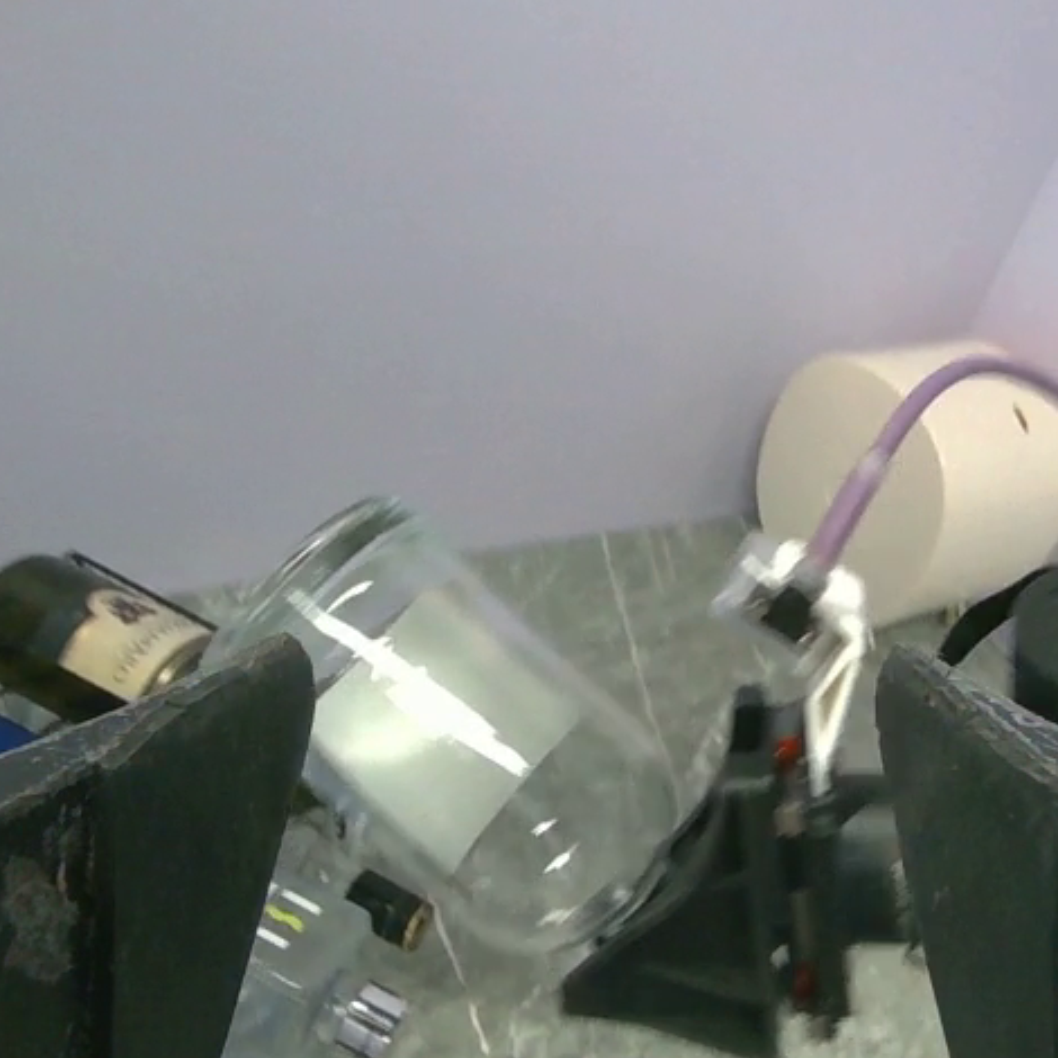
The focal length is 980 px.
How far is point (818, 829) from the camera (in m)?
0.286
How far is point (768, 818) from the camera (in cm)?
28.8
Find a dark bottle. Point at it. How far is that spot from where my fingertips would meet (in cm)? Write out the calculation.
Where the fingertips would meet: at (592, 653), depth ≈ 14.9 cm
Dark bottle: at (68, 635), depth ≈ 49.9 cm
Ahead = object depth - fingertip depth = 49.9 - 14.9 = 35.0 cm
Right of the fingertips ≈ -28.6 cm
Down from the fingertips ≈ 3.3 cm
Total distance = sqrt(ahead^2 + right^2 + down^2) = sqrt(35.0^2 + (-28.6)^2 + 3.3^2) = 45.3 cm
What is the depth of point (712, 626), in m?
0.882
